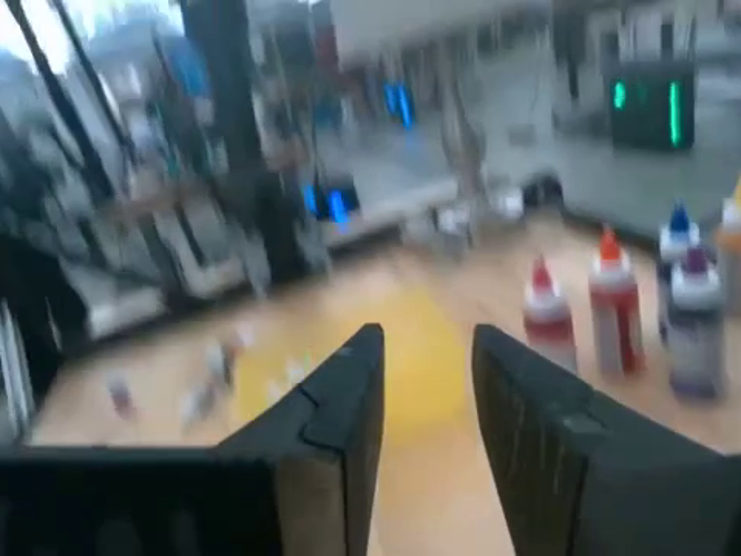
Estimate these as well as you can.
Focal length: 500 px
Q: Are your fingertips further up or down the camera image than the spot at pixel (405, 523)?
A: up
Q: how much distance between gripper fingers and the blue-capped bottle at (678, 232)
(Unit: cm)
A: 35.2 centimeters
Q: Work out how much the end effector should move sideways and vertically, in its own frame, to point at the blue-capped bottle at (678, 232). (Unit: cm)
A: 22.1 centimeters to the right / 4.5 centimeters down
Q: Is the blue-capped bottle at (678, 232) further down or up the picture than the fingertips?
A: up
